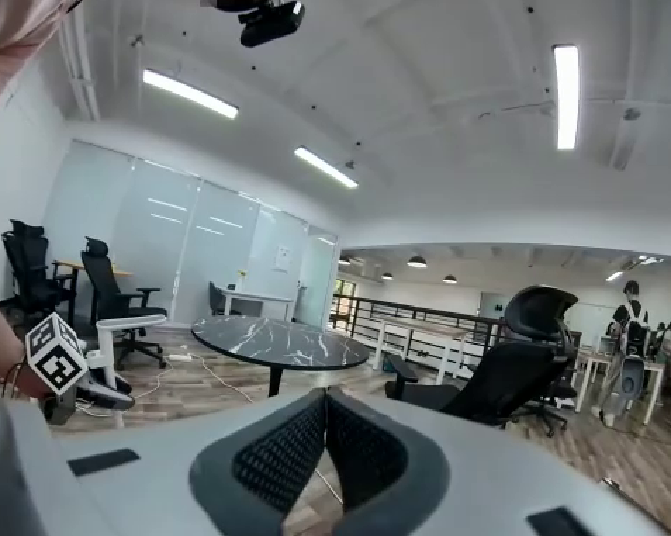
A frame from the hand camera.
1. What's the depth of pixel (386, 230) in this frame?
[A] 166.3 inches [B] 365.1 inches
A
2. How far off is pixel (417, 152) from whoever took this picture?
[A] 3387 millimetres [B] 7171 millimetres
A
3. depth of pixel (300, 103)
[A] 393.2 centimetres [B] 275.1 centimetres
B
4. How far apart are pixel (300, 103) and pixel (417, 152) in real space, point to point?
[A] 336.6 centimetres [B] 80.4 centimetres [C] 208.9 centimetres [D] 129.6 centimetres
C
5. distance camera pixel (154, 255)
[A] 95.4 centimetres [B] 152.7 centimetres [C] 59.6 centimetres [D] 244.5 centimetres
D
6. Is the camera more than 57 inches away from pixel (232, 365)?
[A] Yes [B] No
A
